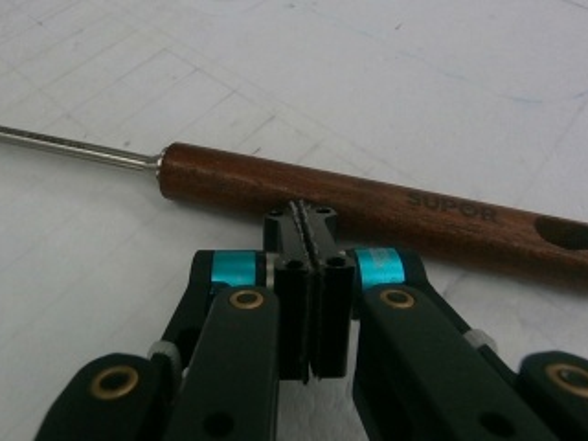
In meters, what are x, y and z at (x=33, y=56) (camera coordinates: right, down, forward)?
(-0.106, -0.067, 0.152)

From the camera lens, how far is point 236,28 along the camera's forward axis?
164 mm

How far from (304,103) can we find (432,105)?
45 mm

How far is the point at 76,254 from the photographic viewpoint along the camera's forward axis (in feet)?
0.356

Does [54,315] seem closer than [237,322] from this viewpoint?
No

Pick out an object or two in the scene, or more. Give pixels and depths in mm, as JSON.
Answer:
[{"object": "brown wooden handle", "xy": [379, 208], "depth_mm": 95}]

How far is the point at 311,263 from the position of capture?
78 millimetres

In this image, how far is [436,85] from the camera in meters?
0.150

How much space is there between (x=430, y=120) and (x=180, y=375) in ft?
0.385

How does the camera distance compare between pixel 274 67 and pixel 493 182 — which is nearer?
pixel 493 182

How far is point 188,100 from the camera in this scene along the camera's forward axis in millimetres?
143

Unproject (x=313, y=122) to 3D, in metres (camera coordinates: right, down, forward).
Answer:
(0.006, -0.034, 0.140)

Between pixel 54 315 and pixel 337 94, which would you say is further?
pixel 337 94

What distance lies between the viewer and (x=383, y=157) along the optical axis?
133mm

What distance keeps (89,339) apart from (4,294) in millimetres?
29

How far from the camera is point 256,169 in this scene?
0.099 m

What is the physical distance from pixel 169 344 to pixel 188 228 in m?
0.054

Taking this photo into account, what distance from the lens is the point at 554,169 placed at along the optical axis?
0.132 meters
